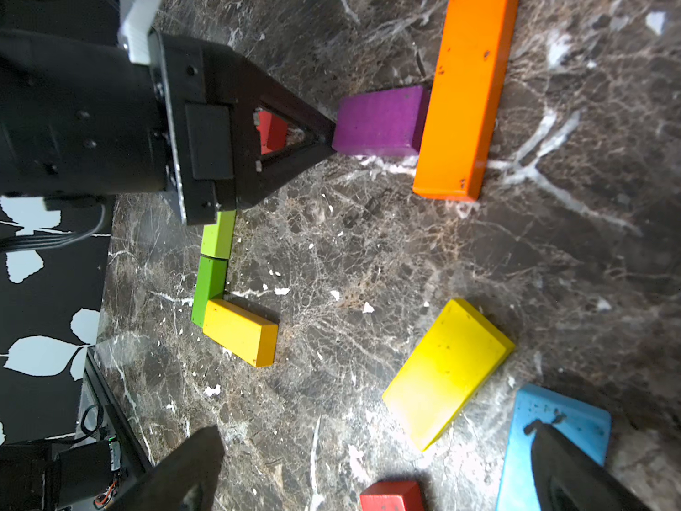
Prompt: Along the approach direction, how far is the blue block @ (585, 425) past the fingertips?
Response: About 0.7 cm along the axis.

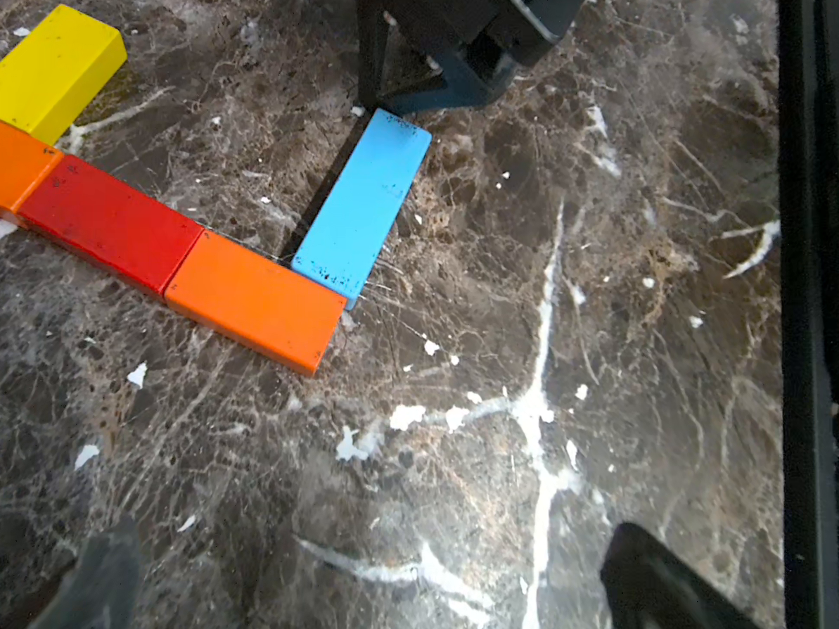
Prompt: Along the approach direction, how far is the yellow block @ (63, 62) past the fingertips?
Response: About 15.2 cm along the axis.

